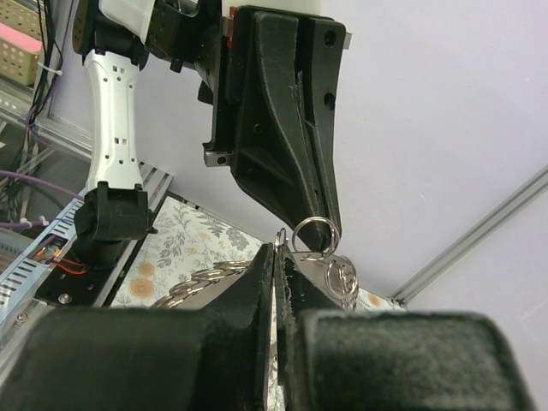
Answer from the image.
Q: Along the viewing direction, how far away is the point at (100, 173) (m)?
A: 0.433 metres
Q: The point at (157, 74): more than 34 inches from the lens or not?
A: no
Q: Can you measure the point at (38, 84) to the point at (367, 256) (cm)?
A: 85.0 centimetres
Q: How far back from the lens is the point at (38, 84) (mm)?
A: 651 millimetres
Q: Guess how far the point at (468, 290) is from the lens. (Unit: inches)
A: 32.0 inches
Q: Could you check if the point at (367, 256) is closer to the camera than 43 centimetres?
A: no
